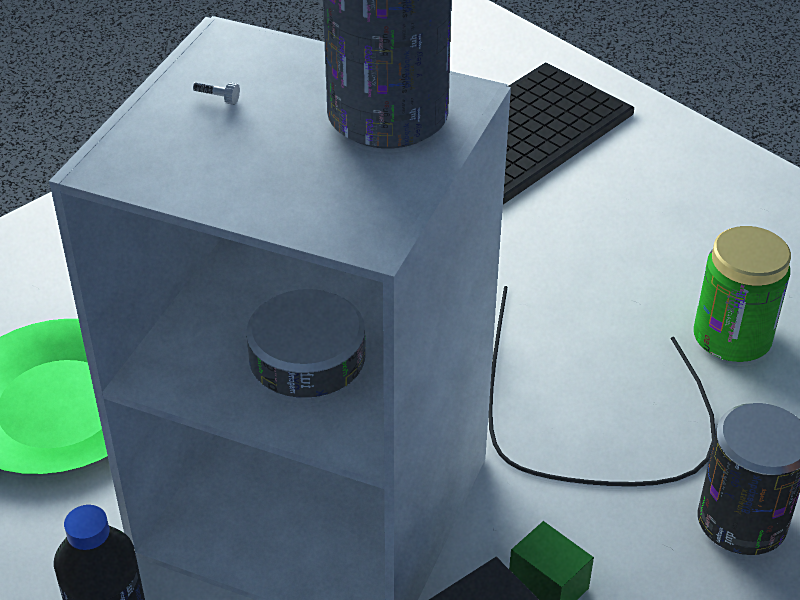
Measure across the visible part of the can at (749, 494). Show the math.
True span ≈ 12.5 cm
Edges: (736, 553), (771, 405)
Apparent span = √((771 - 736)² + (553 - 405)²) = 152 px
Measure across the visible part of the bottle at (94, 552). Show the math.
True span ≈ 5.5 cm
Edges: (56, 552), (134, 552)
Apparent span = 134 - 56 = 78 px
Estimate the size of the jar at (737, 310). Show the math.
True span ≈ 12.5 cm
Edges: (725, 359), (758, 227)
Apparent span = √((758 - 725)² + (359 - 227)²) = 136 px
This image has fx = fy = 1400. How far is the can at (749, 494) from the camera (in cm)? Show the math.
Depth = focal length · true span / apparent span = 1400 · 12.5 / 152 = 115.1 cm
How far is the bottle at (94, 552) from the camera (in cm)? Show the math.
Depth = focal length · true span / apparent span = 1400 · 5.5 / 78 = 98.7 cm
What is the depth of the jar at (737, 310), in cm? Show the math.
Depth = focal length · true span / apparent span = 1400 · 12.5 / 136 = 128.7 cm
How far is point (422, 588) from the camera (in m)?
1.110
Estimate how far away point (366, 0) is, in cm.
82.1
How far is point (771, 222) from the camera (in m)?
1.447
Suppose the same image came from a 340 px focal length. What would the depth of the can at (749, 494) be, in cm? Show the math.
Depth = focal length · true span / apparent span = 340 · 12.5 / 152 = 28.0 cm
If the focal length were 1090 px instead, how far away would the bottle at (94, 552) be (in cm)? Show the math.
Depth = focal length · true span / apparent span = 1090 · 5.5 / 78 = 76.9 cm
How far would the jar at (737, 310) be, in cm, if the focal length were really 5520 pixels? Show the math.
Depth = focal length · true span / apparent span = 5520 · 12.5 / 136 = 507.4 cm
